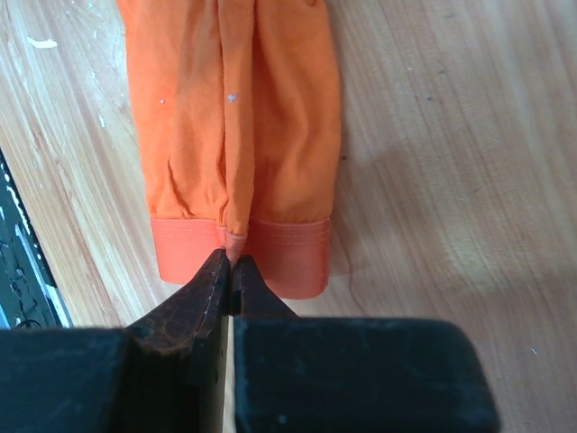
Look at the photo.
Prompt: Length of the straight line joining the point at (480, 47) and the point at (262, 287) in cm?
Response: That's roughly 9cm.

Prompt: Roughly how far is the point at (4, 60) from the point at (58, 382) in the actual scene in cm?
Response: Estimated: 32cm.

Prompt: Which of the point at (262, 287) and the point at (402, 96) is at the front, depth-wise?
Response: That would be the point at (262, 287).

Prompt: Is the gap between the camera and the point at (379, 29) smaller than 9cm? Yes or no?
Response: No

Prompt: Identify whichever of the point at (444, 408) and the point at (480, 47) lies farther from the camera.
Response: The more distant is the point at (480, 47).

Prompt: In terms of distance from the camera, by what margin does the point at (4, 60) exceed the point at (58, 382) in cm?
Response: I'd say 22cm.

